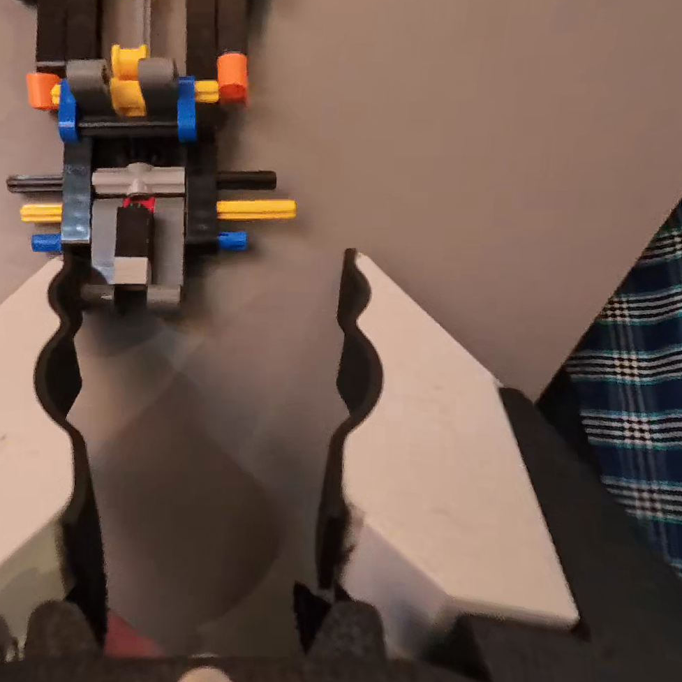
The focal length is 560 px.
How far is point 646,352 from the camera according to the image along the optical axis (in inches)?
7.68

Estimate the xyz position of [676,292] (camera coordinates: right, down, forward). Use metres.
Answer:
(0.096, -0.016, 0.198)

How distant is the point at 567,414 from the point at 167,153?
0.143 m

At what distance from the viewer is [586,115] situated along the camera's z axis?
0.175m

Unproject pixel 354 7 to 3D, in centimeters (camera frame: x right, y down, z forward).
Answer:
(0.2, -9.5, 16.0)

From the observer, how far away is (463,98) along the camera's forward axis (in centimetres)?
16.7

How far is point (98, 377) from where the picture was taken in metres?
0.139

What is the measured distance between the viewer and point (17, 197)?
13.5 cm

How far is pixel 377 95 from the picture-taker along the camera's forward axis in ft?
0.527

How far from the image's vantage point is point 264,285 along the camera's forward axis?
15.1 centimetres

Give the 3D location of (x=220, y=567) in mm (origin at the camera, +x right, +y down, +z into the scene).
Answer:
(-32, 59, 145)

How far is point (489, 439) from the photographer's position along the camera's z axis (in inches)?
3.48

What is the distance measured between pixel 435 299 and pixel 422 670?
0.115 metres

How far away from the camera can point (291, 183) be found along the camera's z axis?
6.05 inches
